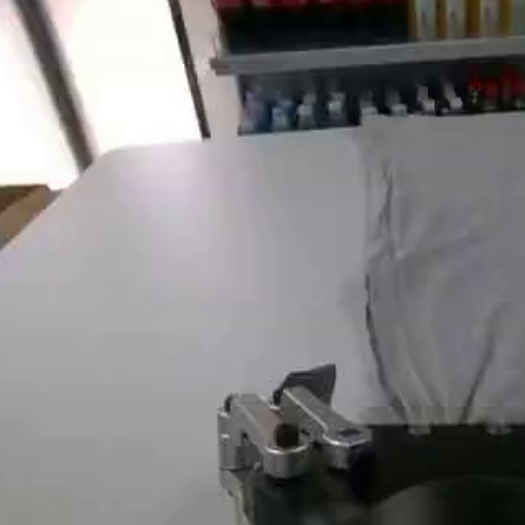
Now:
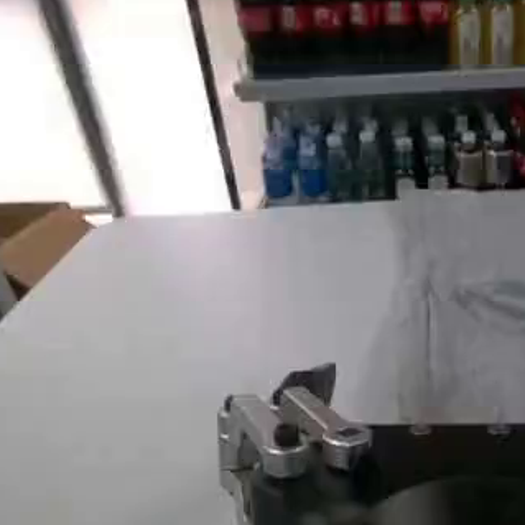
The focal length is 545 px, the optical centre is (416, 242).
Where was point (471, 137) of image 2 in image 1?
[431, 105]
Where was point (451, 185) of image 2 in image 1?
hidden
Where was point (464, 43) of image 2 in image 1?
[422, 18]
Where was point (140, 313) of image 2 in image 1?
[156, 200]
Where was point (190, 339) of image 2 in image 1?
[197, 212]
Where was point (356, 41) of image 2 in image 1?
[321, 17]
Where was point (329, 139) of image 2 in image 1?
[300, 109]
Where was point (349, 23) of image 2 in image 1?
[315, 0]
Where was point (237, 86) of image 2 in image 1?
[212, 61]
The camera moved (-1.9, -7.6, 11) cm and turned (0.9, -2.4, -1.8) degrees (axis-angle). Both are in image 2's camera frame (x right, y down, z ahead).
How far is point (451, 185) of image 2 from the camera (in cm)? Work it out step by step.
Same point in image 1: hidden, so can't triangulate
Depth ≈ 128.5 cm
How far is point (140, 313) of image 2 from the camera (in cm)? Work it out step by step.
Same point in image 1: (156, 200)
Lens distortion: small
With the camera's turn undone = (156, 200) rotated by (-0.9, 2.4, 1.8) degrees = (185, 202)
Shift in y = 202 - 313 = -111 px
Pixels from centre = 202 - 242 = -40 px
Depth = (focal length · move down - pixels from centre · move ahead) / shift = (545 · (-7.6) - (-40) · 11) / (-111) = (-4142 - (-440)) / (-111) = -3702 / (-111) = 33.4 cm
